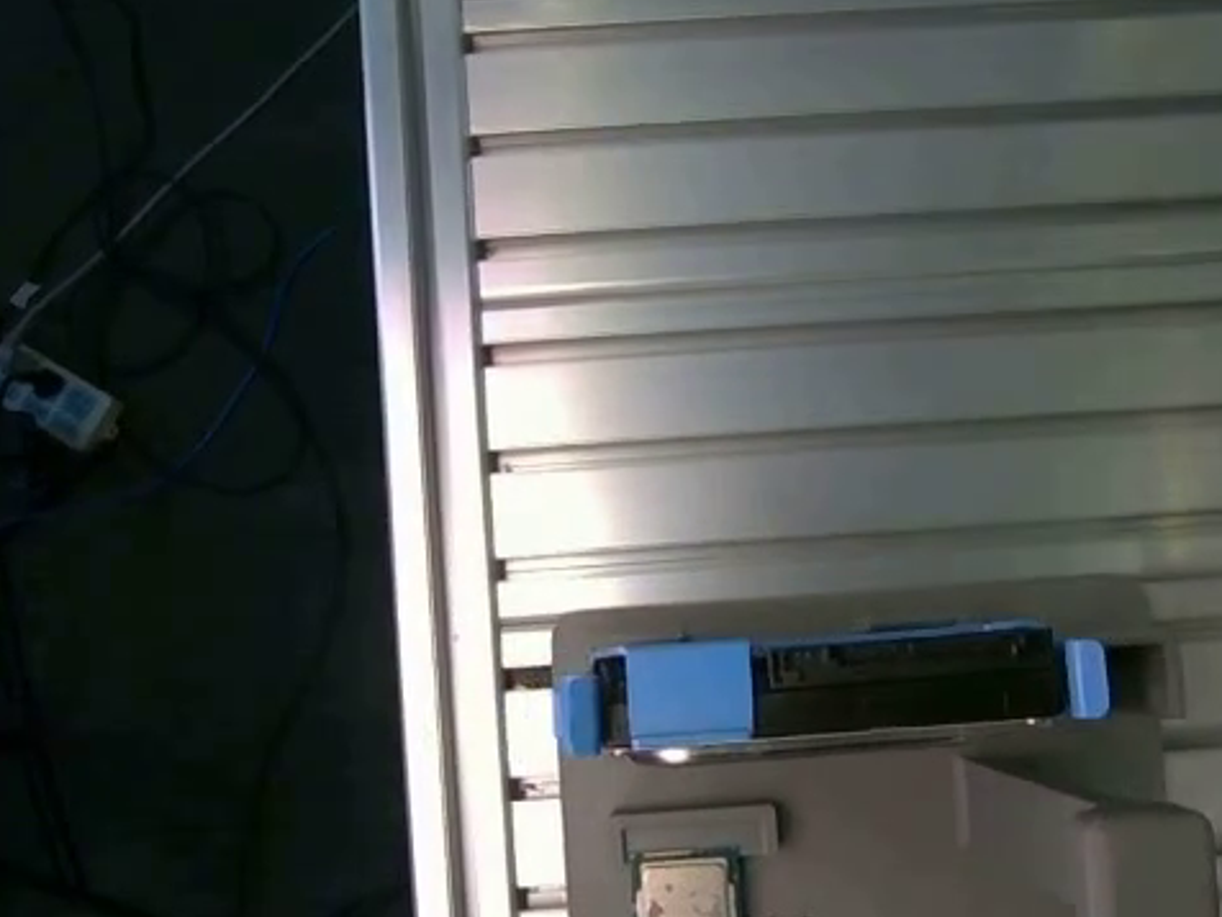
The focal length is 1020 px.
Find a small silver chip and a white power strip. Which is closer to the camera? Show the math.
Small silver chip: at (686, 892), depth ≈ 34.6 cm
White power strip: at (65, 404), depth ≈ 115.7 cm
Comparison: 34.6 < 115.7
Closer: small silver chip
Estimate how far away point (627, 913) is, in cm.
35.5
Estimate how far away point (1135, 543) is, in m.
0.374
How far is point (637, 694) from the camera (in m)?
0.210
